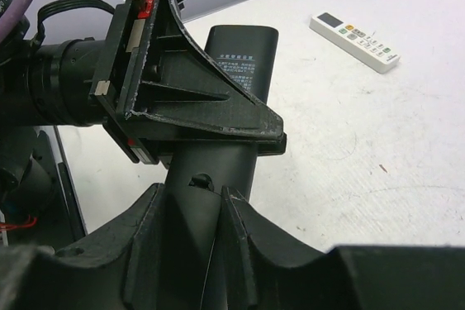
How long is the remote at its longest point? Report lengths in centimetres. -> ~14.9 centimetres
